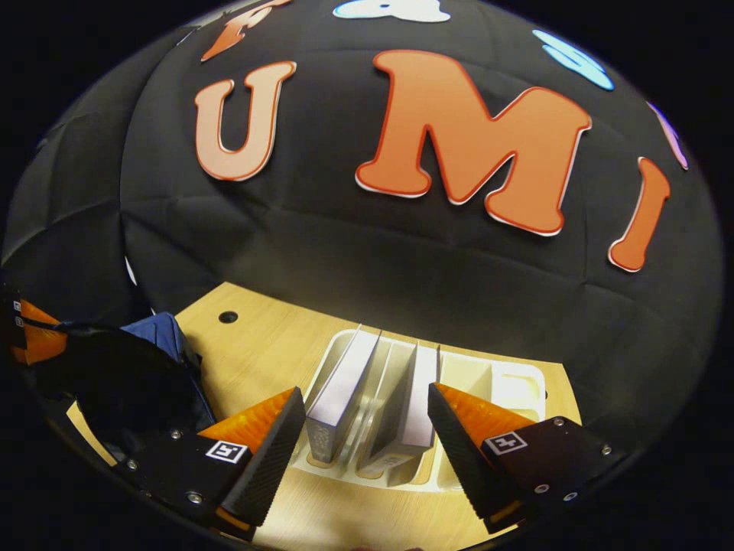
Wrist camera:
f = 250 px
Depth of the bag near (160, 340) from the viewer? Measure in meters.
0.304 meters
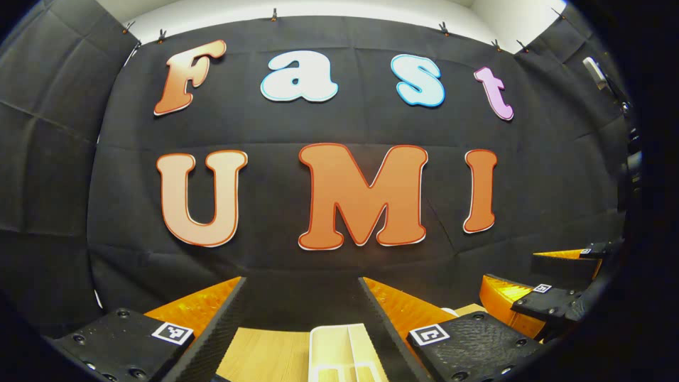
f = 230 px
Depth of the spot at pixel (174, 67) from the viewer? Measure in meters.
0.559 meters
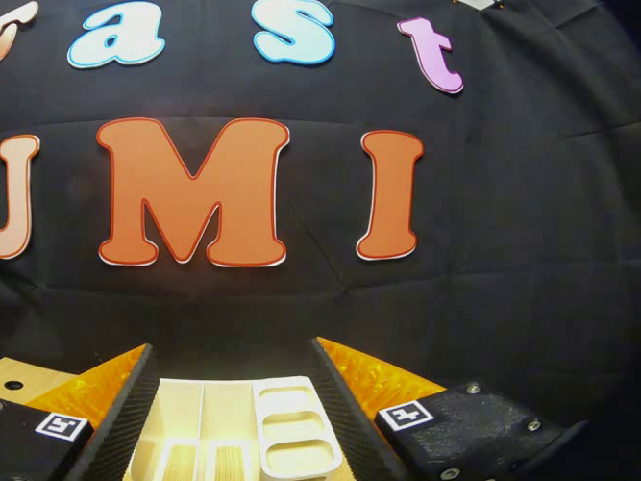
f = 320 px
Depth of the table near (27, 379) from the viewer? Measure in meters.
0.443 meters
